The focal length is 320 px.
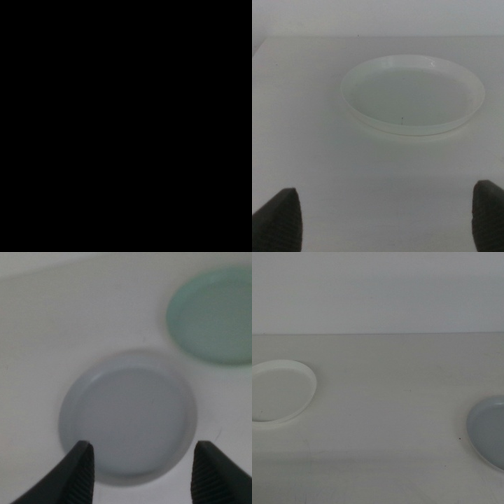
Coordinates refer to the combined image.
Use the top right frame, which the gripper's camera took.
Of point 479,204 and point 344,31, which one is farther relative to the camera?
point 344,31

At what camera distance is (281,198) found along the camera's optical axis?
0.104 m

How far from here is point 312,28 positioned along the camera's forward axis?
59.5 cm

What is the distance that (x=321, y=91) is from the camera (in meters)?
0.436

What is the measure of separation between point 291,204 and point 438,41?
1.737ft

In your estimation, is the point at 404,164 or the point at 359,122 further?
the point at 359,122

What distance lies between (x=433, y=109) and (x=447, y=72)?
9.6 cm

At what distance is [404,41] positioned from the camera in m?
0.584

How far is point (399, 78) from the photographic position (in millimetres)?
459

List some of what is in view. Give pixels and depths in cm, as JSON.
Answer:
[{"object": "white bowl", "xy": [412, 92], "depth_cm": 42.6}]

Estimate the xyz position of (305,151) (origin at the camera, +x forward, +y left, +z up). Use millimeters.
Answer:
(335, 76, -27)

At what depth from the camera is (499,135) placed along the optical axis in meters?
0.351

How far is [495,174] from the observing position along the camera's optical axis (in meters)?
0.302

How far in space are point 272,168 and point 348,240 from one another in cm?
11.6

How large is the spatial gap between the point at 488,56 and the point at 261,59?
0.374 metres

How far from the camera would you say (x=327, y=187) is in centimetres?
29.3

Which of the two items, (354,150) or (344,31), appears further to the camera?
(344,31)

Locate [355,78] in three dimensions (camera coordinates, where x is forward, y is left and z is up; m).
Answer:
(0.443, 0.032, 0.067)
